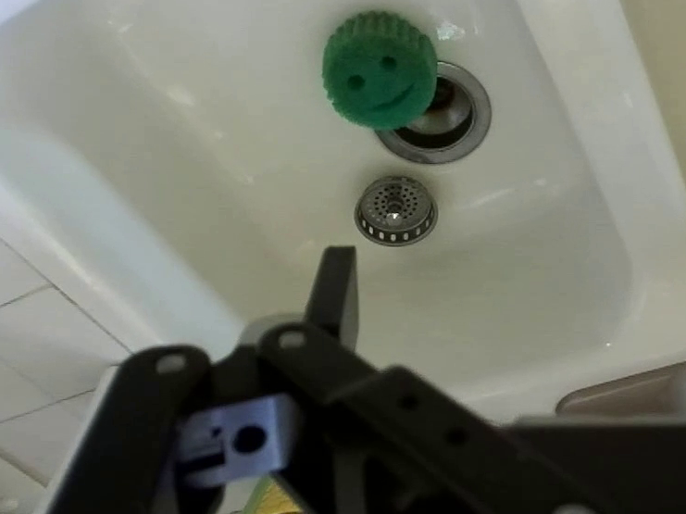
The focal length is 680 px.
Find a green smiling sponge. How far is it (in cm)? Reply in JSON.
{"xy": [378, 76], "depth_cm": 57.4}
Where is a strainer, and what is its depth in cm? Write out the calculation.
Location: (394, 211)
Endpoints: (355, 211), (437, 211)
Size in the image = 437 - 355 = 82 px
True size ≈ 8.1 cm
Depth = focal length · true size / size in the image = 680 · 8.1 / 82 = 67.2 cm
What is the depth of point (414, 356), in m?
0.609
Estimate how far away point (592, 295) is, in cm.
56.7
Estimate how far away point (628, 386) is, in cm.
54.9
